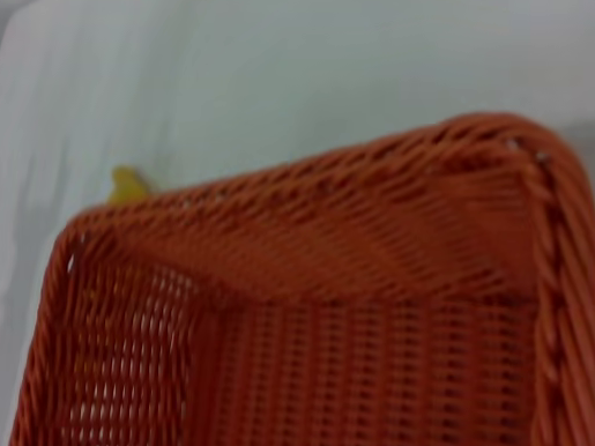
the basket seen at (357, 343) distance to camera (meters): 0.339
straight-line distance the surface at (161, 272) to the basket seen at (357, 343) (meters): 0.115
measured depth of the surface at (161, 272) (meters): 0.380
